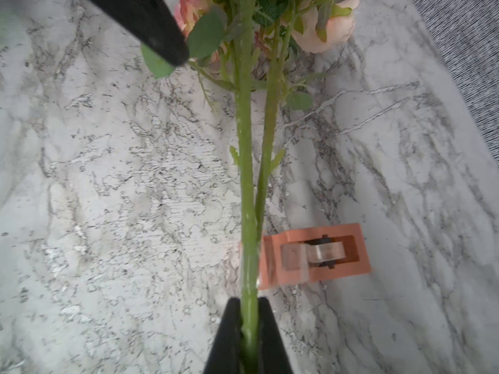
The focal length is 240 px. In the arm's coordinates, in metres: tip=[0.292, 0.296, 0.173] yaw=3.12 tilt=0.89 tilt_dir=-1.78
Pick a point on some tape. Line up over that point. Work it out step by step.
Tape: at (318, 255)
Where the gripper would land: (213, 299)
Error right in the image ≈ 0.085 m
Error up in the image ≈ 0.036 m
Image right, in the arm's axes = (cos(yaw), sin(yaw)) = (cos(3.12), sin(3.12)) = (-1.000, 0.022)
Image up, in the arm's axes = (-sin(yaw), cos(yaw)) = (-0.022, -1.000)
Move = error right · image right + error up · image up = 0.085 · (-1.000, 0.022) + 0.036 · (-0.022, -1.000) = (-0.086, -0.034) m
Goal = tip + move = (0.292, 0.296) + (-0.086, -0.034) = (0.206, 0.262) m
Length of the move = √((-0.086)² + (-0.034)²) = 0.092 m
Lined up before moving (within 0.02 m)? 0.092 ≥ 0.02, so no
